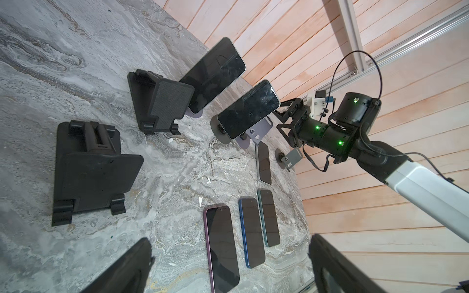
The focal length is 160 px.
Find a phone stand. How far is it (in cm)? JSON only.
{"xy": [96, 173], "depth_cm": 17.0}
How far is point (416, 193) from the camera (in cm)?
27.9
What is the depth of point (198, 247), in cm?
30.7
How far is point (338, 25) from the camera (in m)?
0.57
